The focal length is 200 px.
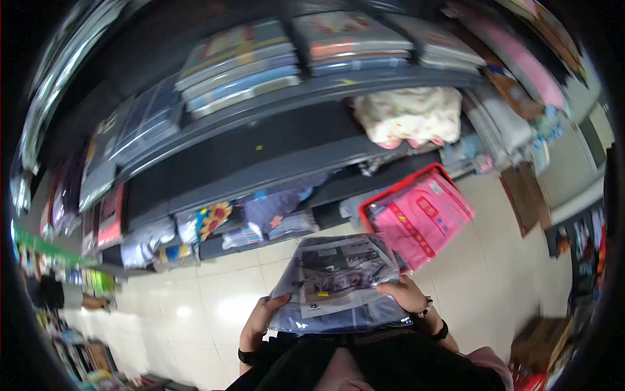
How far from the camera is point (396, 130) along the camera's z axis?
62.0 centimetres

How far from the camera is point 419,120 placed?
1.960 ft

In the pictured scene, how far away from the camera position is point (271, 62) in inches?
12.64

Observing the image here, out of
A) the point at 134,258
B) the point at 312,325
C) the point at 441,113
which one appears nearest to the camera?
the point at 312,325

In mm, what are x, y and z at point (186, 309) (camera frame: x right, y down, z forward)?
(-1112, 1003, 1255)

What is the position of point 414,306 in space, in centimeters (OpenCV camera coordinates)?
(17.0, 19.4, 27.3)

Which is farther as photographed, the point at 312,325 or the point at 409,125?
the point at 409,125

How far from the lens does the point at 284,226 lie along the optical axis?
3.912 ft

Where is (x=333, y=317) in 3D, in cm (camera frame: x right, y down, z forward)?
(3.2, 21.5, 30.1)

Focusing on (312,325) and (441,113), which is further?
(441,113)

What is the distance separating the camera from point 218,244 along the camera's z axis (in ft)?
3.91

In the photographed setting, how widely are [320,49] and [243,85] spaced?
176 mm

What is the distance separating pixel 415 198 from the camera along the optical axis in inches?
27.71

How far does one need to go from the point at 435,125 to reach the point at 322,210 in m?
0.80

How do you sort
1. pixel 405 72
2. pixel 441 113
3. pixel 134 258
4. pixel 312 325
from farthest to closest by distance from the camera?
1. pixel 134 258
2. pixel 441 113
3. pixel 405 72
4. pixel 312 325

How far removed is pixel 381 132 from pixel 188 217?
948mm

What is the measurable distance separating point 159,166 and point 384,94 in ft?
3.08

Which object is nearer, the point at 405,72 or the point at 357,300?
the point at 357,300

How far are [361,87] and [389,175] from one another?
717mm

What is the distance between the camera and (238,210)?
2.796ft

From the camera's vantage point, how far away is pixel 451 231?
1.959 ft

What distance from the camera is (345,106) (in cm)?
77.8

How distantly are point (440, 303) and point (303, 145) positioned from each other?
139.7cm
